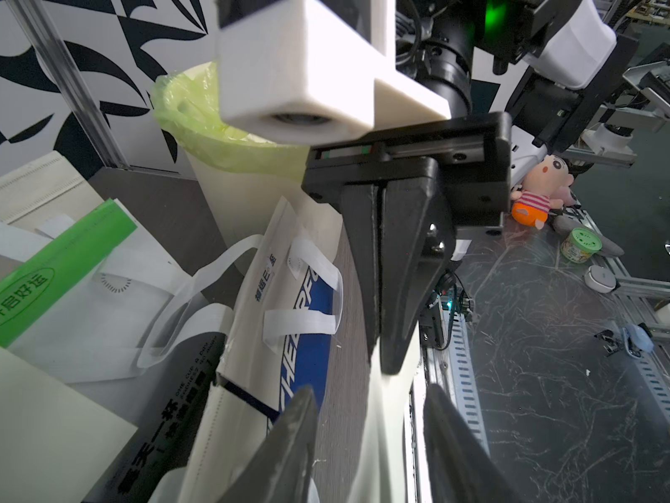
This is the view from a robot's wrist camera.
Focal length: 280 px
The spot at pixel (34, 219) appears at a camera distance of 323 mm.
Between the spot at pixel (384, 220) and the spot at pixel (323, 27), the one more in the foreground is the spot at pixel (323, 27).
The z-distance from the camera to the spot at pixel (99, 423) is 256 mm.
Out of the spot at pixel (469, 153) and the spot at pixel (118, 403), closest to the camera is the spot at pixel (469, 153).
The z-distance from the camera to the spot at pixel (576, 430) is 410 mm.
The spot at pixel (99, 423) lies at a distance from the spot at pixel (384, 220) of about 289 mm.
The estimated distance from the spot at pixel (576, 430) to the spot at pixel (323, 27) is 604 mm.
